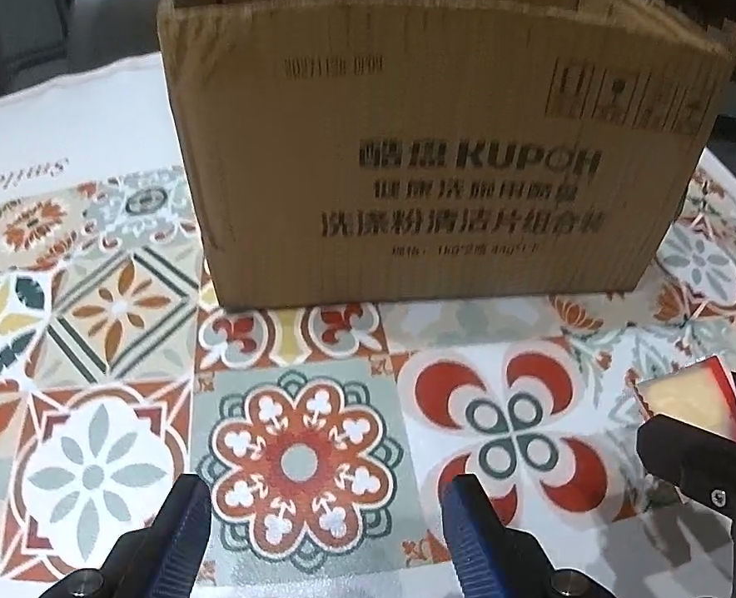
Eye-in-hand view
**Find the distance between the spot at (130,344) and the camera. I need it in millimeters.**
The camera is 237 mm from the spot at (130,344).

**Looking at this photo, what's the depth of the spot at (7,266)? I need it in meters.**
I'd estimate 0.280 m.

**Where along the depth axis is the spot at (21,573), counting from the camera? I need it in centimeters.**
The camera is 15.3 cm from the spot at (21,573).

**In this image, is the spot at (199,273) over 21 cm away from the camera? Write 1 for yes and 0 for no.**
1

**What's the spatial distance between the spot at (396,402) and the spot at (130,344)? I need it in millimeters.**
Roughly 135 mm.

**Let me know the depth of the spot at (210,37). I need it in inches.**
Looks like 5.8 in.

